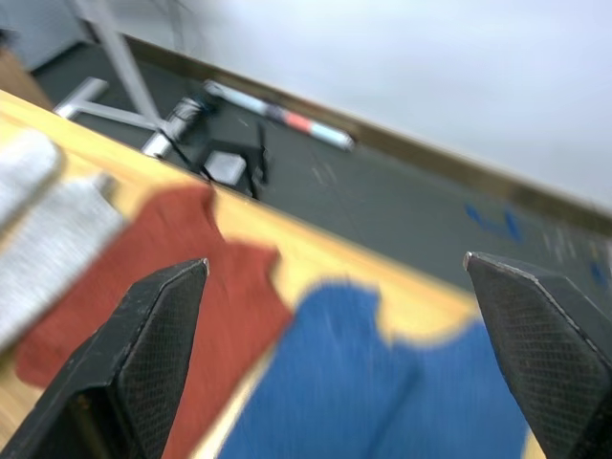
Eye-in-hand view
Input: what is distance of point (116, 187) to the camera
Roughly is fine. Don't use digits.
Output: thirty-four centimetres
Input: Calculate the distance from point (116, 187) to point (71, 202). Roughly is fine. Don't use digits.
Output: four centimetres
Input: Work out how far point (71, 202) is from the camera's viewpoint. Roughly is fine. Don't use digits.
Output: thirty-two centimetres
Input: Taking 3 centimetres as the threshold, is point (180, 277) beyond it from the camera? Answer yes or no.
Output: yes
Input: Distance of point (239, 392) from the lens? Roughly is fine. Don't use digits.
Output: twenty-four centimetres
